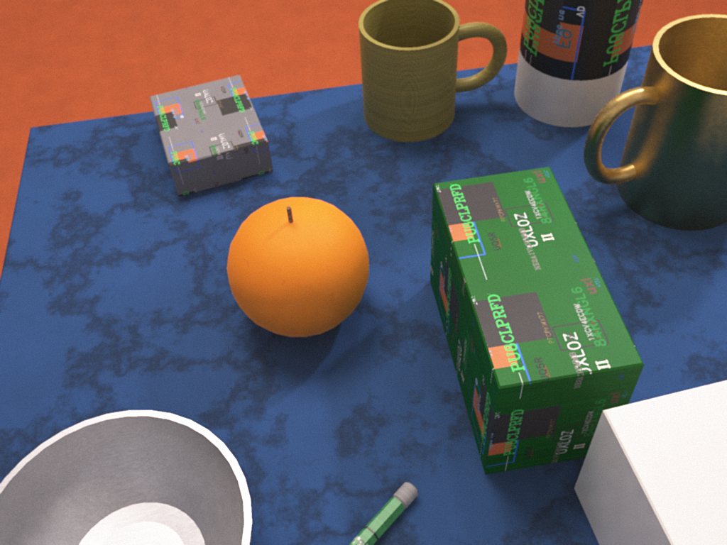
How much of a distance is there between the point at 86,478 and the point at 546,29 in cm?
38.8

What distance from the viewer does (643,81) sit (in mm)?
458

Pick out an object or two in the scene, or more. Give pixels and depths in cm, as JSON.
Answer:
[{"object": "box", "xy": [211, 135], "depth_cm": 52.6}]

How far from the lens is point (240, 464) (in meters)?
0.397

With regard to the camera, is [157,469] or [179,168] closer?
[157,469]

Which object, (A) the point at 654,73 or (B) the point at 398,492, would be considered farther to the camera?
(A) the point at 654,73

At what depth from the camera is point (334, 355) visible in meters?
0.438

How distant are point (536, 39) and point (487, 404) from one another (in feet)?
0.924

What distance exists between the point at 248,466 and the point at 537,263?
177 millimetres

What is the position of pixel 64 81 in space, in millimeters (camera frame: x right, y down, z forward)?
(-701, -448, 1815)

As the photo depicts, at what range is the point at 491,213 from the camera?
390 millimetres

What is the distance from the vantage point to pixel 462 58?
1.799 meters

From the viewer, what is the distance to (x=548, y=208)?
15.39 inches

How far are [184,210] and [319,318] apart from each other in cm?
16.2

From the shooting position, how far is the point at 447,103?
21.43 inches

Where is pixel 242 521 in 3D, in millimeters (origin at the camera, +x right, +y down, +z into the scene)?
(-54, 111, 343)

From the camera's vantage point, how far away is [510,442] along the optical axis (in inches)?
14.32

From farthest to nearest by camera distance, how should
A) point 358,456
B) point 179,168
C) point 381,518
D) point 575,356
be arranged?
point 179,168
point 358,456
point 381,518
point 575,356
